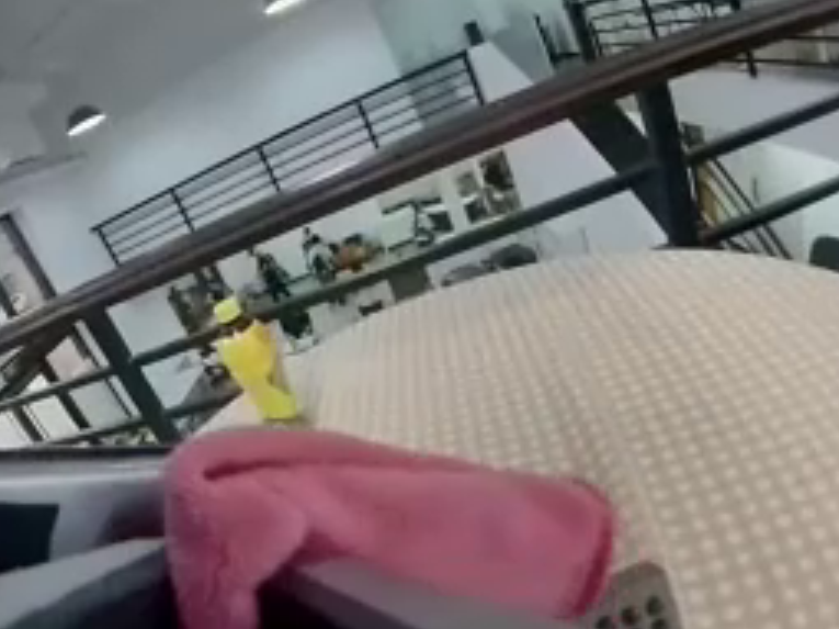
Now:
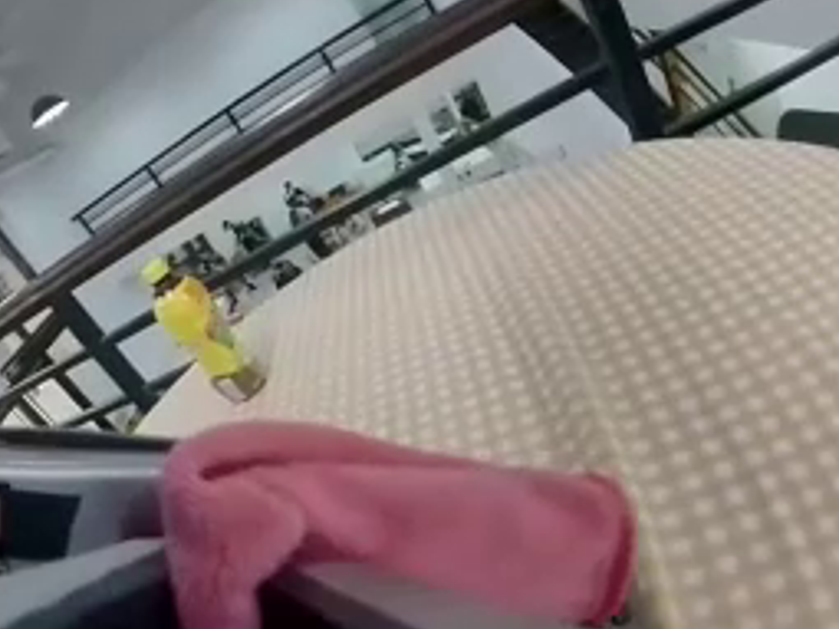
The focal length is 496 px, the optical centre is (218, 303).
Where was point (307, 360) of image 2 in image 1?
[353, 415]
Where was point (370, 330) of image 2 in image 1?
[417, 395]
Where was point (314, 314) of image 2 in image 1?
[359, 370]
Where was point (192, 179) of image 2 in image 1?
[246, 220]
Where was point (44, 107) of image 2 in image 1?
[81, 116]
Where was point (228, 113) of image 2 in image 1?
[259, 150]
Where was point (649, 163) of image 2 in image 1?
[688, 272]
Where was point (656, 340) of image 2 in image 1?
[686, 439]
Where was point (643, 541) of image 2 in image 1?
[666, 611]
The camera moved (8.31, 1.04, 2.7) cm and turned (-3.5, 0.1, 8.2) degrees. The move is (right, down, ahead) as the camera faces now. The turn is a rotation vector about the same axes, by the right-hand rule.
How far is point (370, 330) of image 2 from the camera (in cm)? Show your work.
Same point in image 1: (417, 395)
Lens distortion: too large to triangulate
Estimated depth ~ 58.8 cm
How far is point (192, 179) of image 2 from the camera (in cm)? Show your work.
Same point in image 1: (246, 220)
Lens distortion: small
With the camera's turn undone = (246, 220) rotated by (3.5, -0.1, -8.2) degrees = (231, 185)
Shift in x = 231 - 192 = 39 px
Pixels from centre = 231 - 218 = 13 px
Depth = (focal length * move right - pixels from centre * move ahead) / shift = (496 * 8.31 - 13 * 2.7) / 39 = (4121.76 - 35.1) / 39 = 4086.66 / 39 = 104.8 cm
